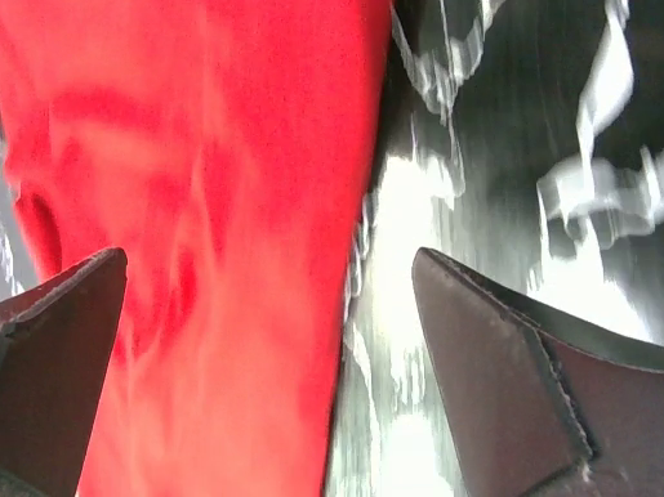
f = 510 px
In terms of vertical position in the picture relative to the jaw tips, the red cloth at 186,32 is further up.
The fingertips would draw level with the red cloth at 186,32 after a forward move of 10.6 centimetres.
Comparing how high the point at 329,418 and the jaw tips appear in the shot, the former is lower.
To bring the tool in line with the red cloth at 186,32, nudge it left.
